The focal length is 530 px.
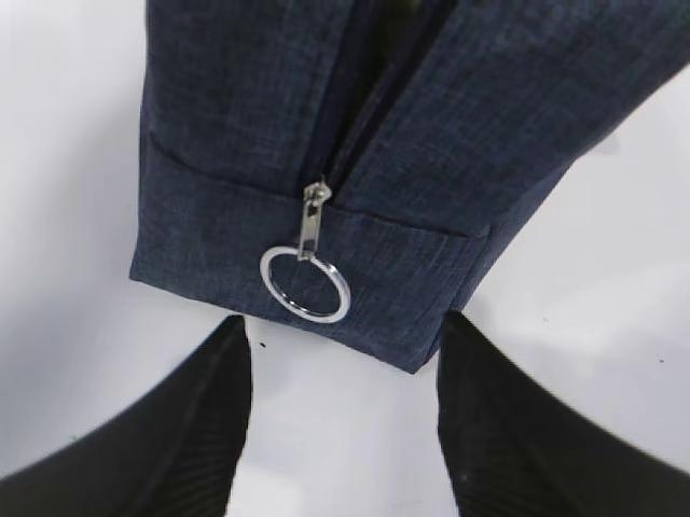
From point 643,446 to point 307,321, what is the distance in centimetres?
14.6

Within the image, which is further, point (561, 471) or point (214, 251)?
point (214, 251)

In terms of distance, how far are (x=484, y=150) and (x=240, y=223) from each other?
0.075 m

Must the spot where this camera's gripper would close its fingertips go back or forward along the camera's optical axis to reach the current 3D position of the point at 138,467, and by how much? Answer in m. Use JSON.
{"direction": "back", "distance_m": 0.056}

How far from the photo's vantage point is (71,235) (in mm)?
240

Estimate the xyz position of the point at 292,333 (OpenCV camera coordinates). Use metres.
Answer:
(-0.024, 0.041, 0.227)

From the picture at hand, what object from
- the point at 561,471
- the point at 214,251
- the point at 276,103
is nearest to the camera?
the point at 561,471

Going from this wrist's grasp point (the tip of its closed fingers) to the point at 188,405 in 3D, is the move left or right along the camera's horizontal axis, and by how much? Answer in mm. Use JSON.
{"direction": "left", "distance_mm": 23}

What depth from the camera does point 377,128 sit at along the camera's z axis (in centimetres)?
12.5

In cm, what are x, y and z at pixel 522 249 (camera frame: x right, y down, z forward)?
(8.9, 0.5, 27.0)

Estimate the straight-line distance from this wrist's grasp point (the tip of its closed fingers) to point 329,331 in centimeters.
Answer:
9.5

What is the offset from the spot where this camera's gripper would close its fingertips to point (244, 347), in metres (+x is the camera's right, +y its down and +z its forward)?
(-0.020, -0.004, -0.014)

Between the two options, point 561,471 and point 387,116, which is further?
point 387,116

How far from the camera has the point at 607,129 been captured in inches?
4.66

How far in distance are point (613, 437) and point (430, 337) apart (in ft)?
0.424

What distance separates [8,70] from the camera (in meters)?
0.301

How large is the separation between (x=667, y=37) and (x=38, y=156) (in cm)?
27.0

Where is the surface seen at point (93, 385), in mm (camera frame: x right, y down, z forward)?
(-97, 56, 203)

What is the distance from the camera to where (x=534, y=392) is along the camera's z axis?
85 mm

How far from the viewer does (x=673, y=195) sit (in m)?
0.307

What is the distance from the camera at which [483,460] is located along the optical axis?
87 millimetres

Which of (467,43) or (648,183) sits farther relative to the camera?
(648,183)

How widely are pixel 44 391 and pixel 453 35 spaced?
19.1cm

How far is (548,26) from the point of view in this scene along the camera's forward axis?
10.0cm

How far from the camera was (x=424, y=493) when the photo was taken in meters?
0.197

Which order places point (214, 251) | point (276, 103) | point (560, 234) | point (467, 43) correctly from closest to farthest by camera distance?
point (467, 43)
point (276, 103)
point (214, 251)
point (560, 234)

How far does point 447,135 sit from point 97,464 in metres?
0.095
